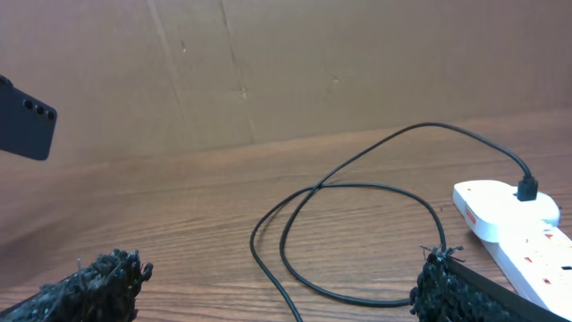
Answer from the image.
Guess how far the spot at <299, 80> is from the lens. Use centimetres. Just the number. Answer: 58.8
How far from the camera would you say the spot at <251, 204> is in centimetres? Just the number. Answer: 45.3
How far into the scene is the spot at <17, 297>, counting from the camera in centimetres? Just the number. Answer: 36.5
